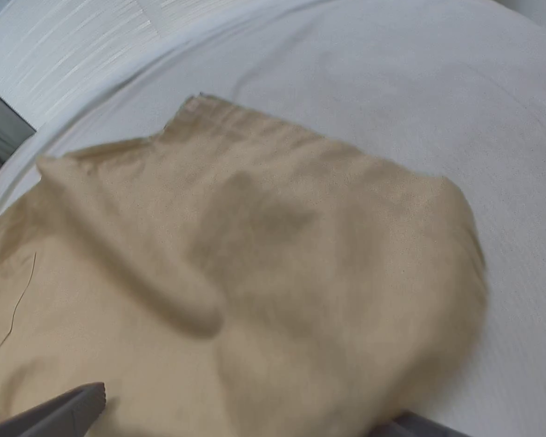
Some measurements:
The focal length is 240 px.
A straight line from the surface at (97, 174) to the surface at (275, 124) would be 5.9 in long.
In terms of distance to the camera, between the surface at (367, 92) and the surface at (11, 129) the larger belongs to the surface at (11, 129).
In this image, the depth of the surface at (97, 174) is roughly 6.7 in.
The surface at (228, 123) is at a depth of 7.4 in.
The Euclidean distance from the surface at (343, 162) to the surface at (367, 92) measures 3.0 in.
The distance from the camera to the surface at (10, 306) comes out to 4.6 in.
The depth at the surface at (343, 162) is 5.2 in.
